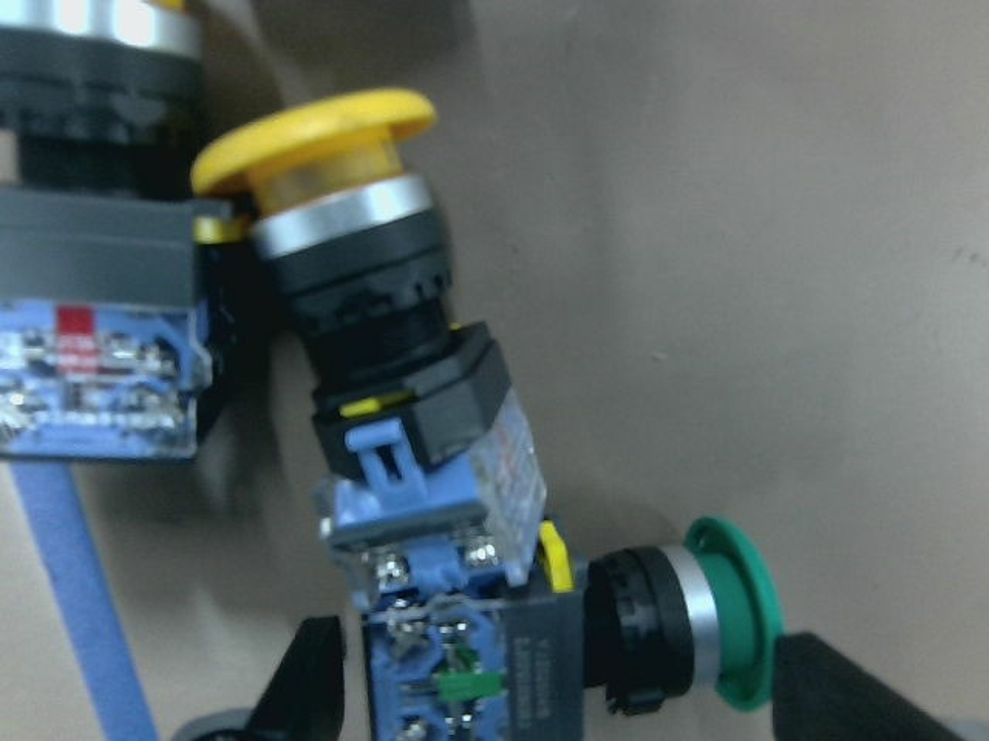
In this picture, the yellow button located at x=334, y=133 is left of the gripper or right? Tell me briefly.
To line up with the yellow button located at x=334, y=133, the gripper must shift left.

